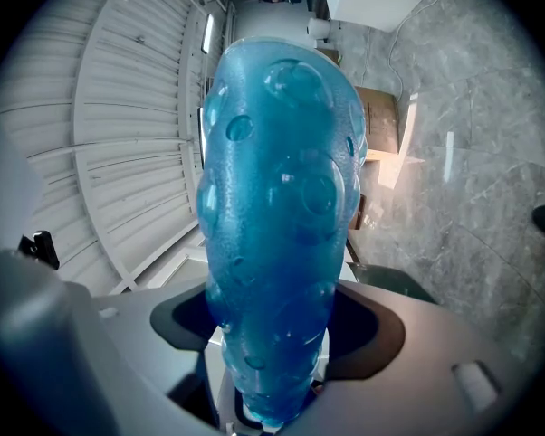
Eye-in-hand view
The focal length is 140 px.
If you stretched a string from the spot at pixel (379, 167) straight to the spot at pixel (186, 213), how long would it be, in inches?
119.4 in
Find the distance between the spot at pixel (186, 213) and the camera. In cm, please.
235.3 cm
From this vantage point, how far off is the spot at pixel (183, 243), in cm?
212.2 cm
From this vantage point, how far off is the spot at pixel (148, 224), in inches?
62.0 in
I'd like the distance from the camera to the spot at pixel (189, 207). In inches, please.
96.4 in
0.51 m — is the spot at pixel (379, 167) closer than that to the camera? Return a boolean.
false
